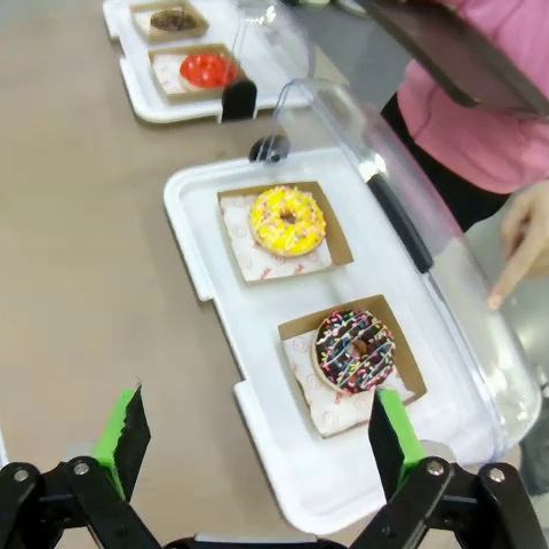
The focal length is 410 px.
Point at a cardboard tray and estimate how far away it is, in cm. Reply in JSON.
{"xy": [342, 256], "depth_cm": 50.1}
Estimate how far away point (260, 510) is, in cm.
38.1
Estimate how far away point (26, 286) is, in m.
0.439
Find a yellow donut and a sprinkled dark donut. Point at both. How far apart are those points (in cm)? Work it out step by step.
Yellow donut: at (286, 217), depth ≈ 52.0 cm
Sprinkled dark donut: at (355, 349), depth ≈ 43.5 cm
Offset across the image ≈ 16.9 cm
Depth offset = 52.0 - 43.5 = 8.5 cm
Distance = √(offset across the image² + depth offset²) = √(16.9² + 8.5²) = 18.9 cm
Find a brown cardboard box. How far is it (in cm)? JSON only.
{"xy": [153, 34], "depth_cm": 65.9}
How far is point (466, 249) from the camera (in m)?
0.351
